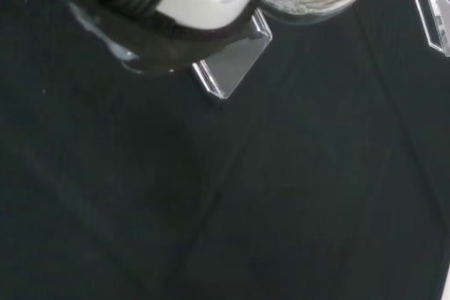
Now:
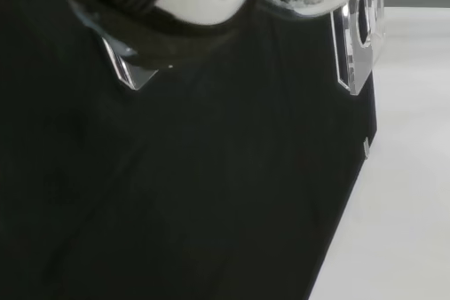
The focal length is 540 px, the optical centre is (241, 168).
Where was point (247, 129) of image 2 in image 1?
[344, 121]
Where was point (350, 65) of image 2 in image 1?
[440, 27]
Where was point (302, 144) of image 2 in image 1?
[408, 129]
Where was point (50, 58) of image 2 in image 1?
[140, 80]
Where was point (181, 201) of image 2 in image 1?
[287, 203]
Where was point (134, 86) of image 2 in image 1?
[223, 95]
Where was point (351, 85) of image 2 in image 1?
[444, 47]
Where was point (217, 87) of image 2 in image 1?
[307, 83]
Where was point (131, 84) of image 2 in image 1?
[220, 94]
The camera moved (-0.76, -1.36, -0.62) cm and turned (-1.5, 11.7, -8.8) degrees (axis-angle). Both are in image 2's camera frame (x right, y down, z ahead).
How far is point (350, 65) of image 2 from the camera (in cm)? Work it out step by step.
Match in image 1: (440, 27)
Lens distortion: small
With the camera's turn undone = (440, 27) rotated by (1.5, -11.7, 8.8) degrees = (342, 42)
Shift in y = 42 − 65 = -23 px
Pixels from centre = 42 − 168 = -126 px
Depth = (focal length × move down − pixels from centre × move ahead) ÷ shift = (540 × (-1.36) − (-126) × (-0.62)) ÷ (-23) = (-734.4 − 78.12) ÷ (-23) = -812.52 ÷ (-23) = 35.3 cm
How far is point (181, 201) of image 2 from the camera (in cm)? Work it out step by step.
Match in image 1: (287, 203)
Lens distortion: small
With the camera's turn undone = (287, 203) rotated by (1.5, -11.7, 8.8) degrees = (172, 187)
Shift in y = 187 − 201 = -14 px
Pixels from centre = 187 − 168 = 19 px
Depth = (focal length × move down − pixels from centre × move ahead) ÷ shift = (540 × (-1.36) − 19 × (-0.62)) ÷ (-14) = (-734.4 − (-11.78)) ÷ (-14) = -722.62 ÷ (-14) = 51.6 cm
